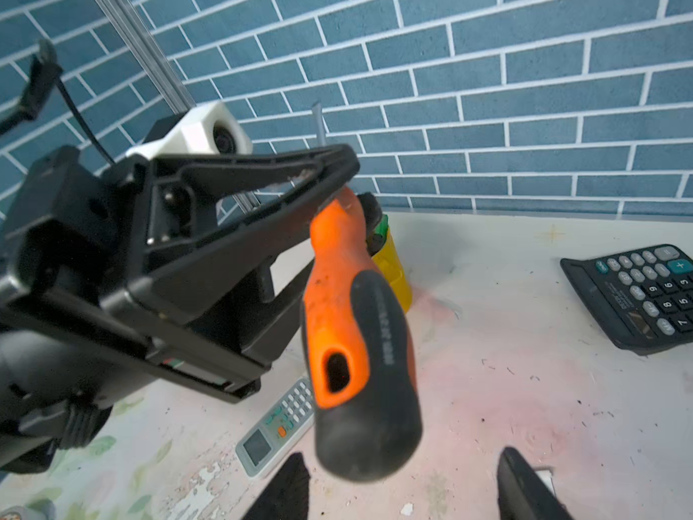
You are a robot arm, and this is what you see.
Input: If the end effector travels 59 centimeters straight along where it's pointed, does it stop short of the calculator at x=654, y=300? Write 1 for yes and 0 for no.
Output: 0
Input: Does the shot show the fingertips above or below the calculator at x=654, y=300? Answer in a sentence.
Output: The fingertips appear below the calculator at x=654, y=300 in the shot.
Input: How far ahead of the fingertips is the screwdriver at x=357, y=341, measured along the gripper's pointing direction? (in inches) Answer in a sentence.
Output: The fingertips would draw even with the screwdriver at x=357, y=341 after a forward move of 0.2 inches.
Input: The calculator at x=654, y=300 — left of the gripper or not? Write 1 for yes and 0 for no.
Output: 0
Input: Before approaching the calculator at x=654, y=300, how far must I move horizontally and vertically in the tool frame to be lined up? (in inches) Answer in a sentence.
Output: The alignment correction needed for the calculator at x=654, y=300 in the gripper's frame is 10.8 inches right and 3.8 inches down.
